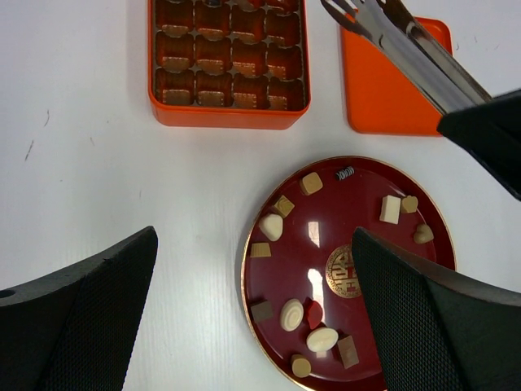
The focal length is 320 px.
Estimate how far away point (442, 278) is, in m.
0.09
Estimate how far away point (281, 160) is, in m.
0.42
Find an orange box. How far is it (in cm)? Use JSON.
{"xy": [273, 117], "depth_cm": 37.4}
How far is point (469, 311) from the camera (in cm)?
6.9
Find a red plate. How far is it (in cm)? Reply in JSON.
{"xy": [324, 217], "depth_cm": 42.1}
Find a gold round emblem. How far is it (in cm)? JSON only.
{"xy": [340, 273], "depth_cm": 41.8}
